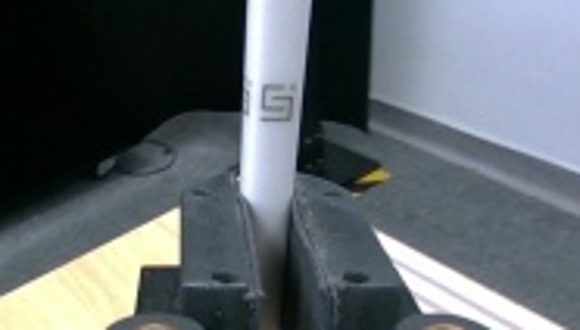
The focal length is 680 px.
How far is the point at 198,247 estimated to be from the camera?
0.083 metres

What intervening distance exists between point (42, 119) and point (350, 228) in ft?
5.339

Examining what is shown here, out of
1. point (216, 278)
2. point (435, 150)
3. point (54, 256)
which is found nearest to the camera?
point (216, 278)

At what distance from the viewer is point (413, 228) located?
1629 mm

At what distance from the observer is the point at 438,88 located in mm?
1880

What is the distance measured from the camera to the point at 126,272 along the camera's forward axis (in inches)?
24.03

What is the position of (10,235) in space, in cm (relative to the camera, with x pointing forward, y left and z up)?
(168.5, 72.8, -18.3)

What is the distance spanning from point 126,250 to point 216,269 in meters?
0.585

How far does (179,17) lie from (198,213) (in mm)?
1701

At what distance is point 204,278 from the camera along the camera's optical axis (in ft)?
0.249

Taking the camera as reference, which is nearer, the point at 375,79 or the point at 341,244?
the point at 341,244

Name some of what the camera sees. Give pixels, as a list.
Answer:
- slim white chopstick (279, 14)

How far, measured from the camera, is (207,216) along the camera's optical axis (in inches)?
3.59

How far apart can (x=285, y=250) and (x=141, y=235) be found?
1.916 feet

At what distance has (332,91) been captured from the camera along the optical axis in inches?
69.30

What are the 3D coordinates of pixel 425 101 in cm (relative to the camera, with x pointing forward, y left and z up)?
(193.8, -36.5, 17.4)

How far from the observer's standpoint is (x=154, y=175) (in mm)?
1894

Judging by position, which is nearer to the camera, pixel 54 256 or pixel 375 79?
pixel 54 256
